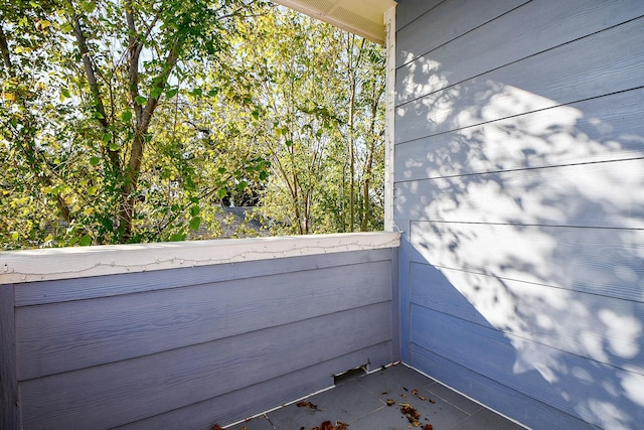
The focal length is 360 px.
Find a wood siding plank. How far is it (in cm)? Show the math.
Position in the image: (186, 315)
Opposite edges: (20, 345), (388, 279)
Size in pixels = √((388 - 20)² + (345 - 279)²) = 374 px
Physical size ≈ 160.0 cm
Distance = focal length × physical size / size in pixels = 360 × 160.0 / 374 = 154.0 cm
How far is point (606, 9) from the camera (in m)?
1.39
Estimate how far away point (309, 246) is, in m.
1.86
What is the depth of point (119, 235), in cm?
229.4
